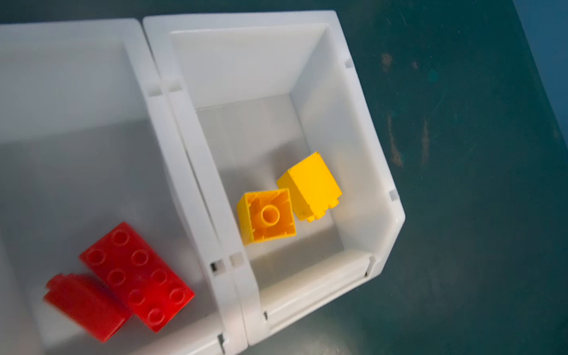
Question: Find the distance between pixel (167,251) and the camera. (in metres) Roughly is fine. Leave out the unit.
Answer: 0.20

Question: Quick one: depth of pixel (38,220) (metres)? Roughly is fine. Leave out the unit.
Answer: 0.18

Question: Judge whether pixel (493,81) lies more than 0.77 metres away from the camera.
Answer: nope

Question: Give me the range from the camera to pixel (142,245). (in metres) Roughly is fine. Leave out the unit.
Answer: 0.18

Question: Estimate the camera's range to pixel (530,18). (in metres) Roughly is fine. Leave out the unit.
Answer: 0.41

Question: Depth to pixel (224,347), please. (in metres) Roughly is fine. Leave out the unit.
Answer: 0.15

